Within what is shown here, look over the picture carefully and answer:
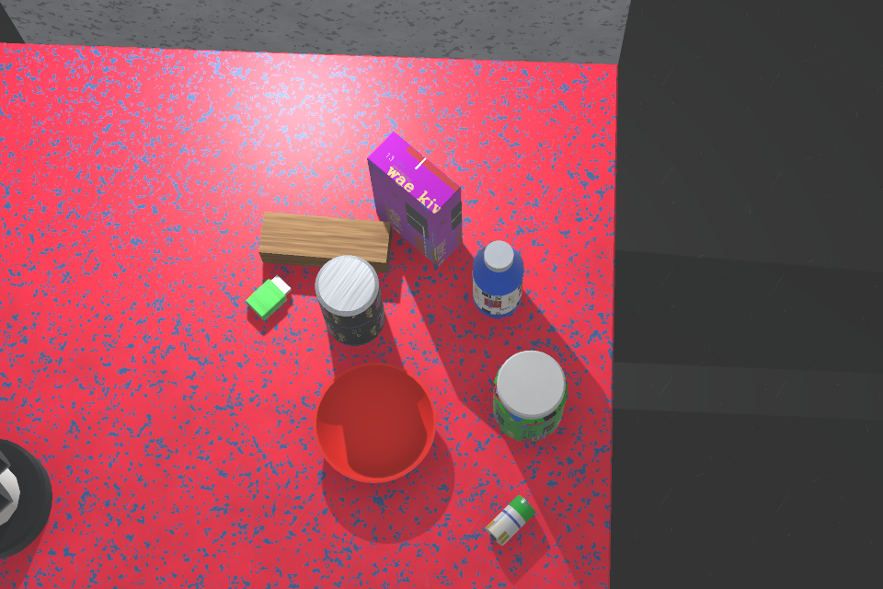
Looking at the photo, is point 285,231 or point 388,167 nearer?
point 388,167

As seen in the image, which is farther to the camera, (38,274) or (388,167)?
(38,274)

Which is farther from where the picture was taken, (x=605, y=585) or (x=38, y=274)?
(x=38, y=274)

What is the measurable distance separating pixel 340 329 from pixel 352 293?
2.45 inches

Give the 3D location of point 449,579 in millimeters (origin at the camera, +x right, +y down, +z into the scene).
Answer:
(8, 298, 1600)

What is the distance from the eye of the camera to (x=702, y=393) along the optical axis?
2.550 meters

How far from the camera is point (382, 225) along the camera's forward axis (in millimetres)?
1682

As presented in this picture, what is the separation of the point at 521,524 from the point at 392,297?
0.951 feet

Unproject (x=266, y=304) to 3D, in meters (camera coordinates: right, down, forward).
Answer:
(-0.192, 0.011, 1.677)

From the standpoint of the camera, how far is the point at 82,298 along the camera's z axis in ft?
5.582

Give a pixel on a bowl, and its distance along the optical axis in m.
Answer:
[374,422], 1.647 m

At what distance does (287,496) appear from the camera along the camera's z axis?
1.630m

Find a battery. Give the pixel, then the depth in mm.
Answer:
[510, 520], 1591 mm

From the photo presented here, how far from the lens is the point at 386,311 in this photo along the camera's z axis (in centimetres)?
168.9

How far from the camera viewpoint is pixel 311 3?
180.1 cm

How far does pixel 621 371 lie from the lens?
256.4 centimetres

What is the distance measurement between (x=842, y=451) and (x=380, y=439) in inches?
44.85

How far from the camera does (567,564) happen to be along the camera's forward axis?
5.254 ft

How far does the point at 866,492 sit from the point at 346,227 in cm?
120.5
